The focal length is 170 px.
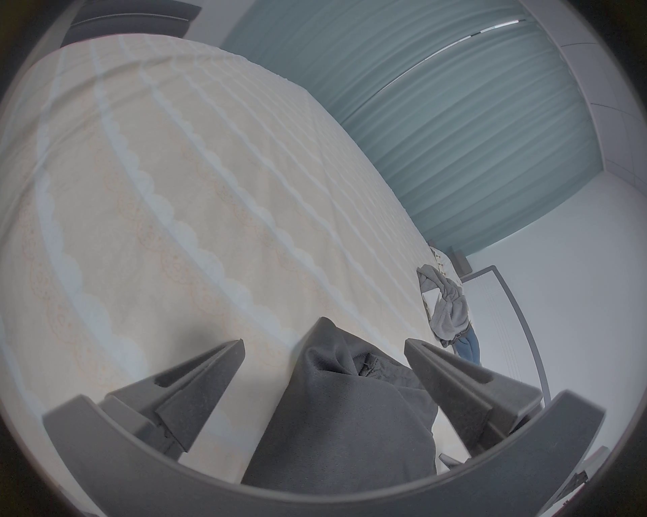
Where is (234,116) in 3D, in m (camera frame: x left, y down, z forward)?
(0.132, -0.213, 0.198)

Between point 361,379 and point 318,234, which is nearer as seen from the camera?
point 361,379

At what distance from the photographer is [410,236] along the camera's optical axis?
0.76 metres

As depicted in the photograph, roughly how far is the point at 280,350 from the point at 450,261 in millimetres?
1425

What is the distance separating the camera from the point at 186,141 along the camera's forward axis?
4.97 inches

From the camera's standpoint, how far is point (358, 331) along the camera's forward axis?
192 millimetres

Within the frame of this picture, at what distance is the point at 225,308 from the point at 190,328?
2.6 centimetres

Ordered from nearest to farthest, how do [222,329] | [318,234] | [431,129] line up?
[222,329] < [318,234] < [431,129]

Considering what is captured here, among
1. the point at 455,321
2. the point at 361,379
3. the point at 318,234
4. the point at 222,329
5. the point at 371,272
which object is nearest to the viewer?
the point at 222,329

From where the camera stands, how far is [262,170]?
194mm

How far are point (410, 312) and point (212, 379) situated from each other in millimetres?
377

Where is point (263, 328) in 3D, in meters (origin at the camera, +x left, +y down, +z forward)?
(0.043, 0.050, 0.118)

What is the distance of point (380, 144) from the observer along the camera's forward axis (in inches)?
46.23

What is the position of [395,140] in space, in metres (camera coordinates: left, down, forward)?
(-0.556, -0.916, 1.126)

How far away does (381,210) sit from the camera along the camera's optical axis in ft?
1.76

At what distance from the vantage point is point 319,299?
17.1 centimetres

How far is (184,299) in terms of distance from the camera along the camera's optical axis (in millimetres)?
88

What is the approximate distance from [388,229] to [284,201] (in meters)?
0.38

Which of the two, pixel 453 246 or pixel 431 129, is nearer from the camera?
pixel 431 129

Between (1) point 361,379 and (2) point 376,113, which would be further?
(2) point 376,113

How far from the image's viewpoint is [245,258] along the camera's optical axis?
13.2cm

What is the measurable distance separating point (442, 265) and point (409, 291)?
95.8cm

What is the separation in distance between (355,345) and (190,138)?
0.28 metres
